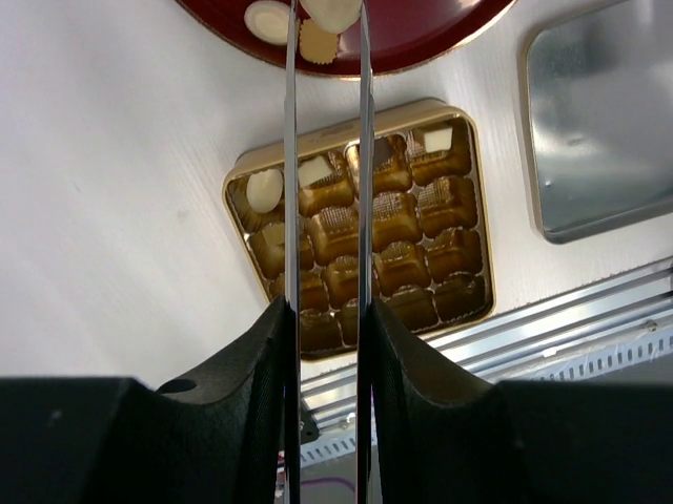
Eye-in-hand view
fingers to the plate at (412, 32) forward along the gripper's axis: 0.227 m.
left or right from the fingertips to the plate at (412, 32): Right.
